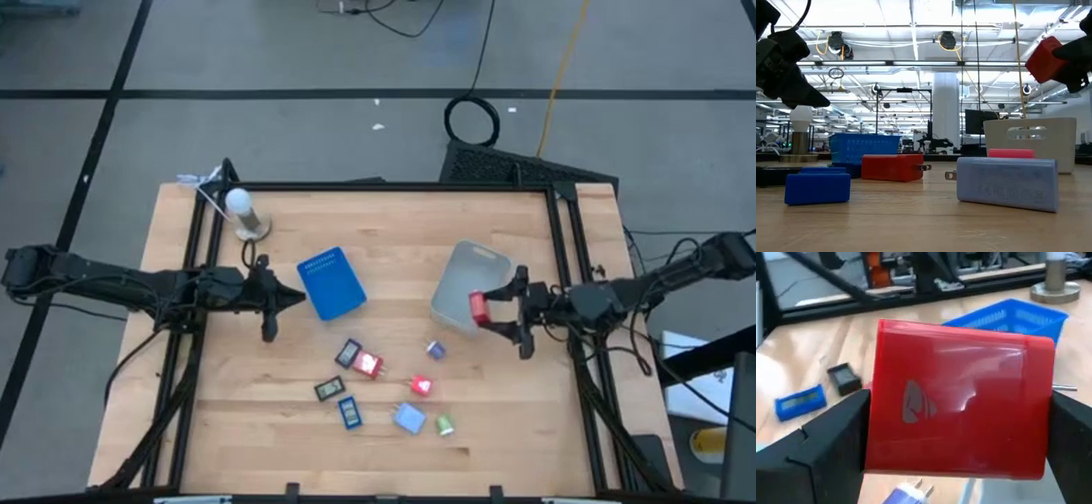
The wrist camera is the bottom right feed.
Prompt: How far off is the red block @ (961, 411) from the hand's fingertips? In meters, please.
Response: 0.022 m

